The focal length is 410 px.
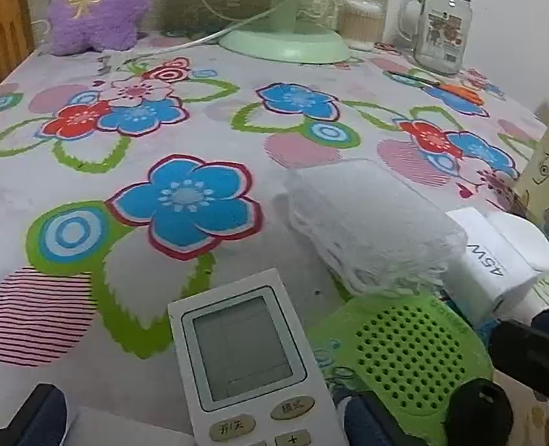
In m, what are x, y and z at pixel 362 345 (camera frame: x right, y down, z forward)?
(0.036, 0.047, 0.153)

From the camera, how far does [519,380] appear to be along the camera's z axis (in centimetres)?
11.1

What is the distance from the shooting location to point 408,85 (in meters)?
0.45

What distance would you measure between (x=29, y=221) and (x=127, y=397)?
12.5 cm

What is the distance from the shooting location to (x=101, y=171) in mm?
238

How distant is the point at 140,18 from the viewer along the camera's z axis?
451 millimetres

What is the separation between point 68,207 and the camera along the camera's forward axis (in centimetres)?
20.6

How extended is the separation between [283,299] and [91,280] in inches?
3.66

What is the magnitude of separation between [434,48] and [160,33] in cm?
38.6

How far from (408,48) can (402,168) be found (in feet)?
1.45

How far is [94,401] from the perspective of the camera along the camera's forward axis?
4.94 inches

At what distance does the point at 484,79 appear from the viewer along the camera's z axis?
0.58 metres

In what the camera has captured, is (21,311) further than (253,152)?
No

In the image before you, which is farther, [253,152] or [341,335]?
[253,152]

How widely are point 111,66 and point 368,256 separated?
0.37m

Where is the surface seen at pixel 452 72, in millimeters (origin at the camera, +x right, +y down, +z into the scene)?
(265, -223, 522)

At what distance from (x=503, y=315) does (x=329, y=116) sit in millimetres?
213

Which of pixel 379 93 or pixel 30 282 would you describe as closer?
pixel 30 282

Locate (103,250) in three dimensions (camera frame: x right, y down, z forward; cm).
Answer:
(-8.3, 1.2, 18.5)

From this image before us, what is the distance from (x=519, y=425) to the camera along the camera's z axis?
128 mm

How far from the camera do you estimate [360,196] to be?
18.6cm

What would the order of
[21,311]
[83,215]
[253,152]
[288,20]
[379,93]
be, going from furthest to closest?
[288,20] > [379,93] > [253,152] > [83,215] > [21,311]

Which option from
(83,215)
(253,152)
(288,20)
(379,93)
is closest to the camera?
(83,215)
